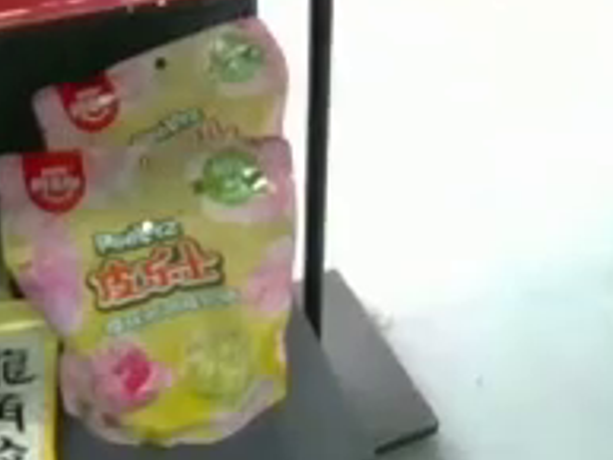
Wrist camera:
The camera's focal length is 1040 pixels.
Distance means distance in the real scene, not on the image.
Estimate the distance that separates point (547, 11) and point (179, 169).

62.9 inches

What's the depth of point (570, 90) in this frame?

74.6 inches

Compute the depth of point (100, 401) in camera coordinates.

27.2 inches

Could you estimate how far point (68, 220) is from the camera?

23.8 inches

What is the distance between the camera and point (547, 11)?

81.3 inches

